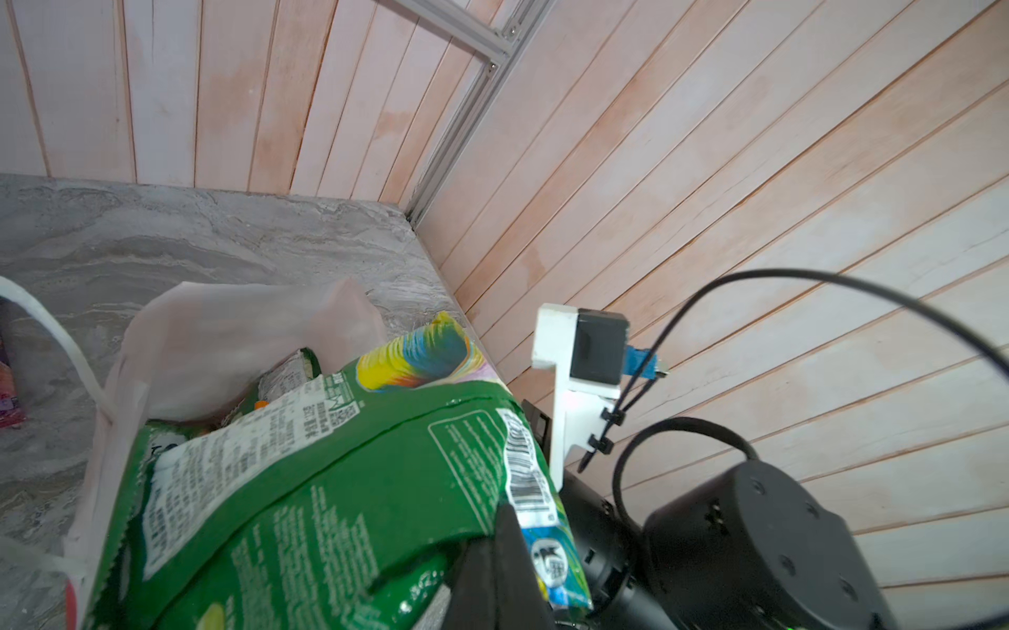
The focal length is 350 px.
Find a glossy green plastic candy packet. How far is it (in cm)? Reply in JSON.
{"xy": [306, 517], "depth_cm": 9.3}
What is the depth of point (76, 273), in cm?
40.7
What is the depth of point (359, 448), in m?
0.104
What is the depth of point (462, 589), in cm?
6.7
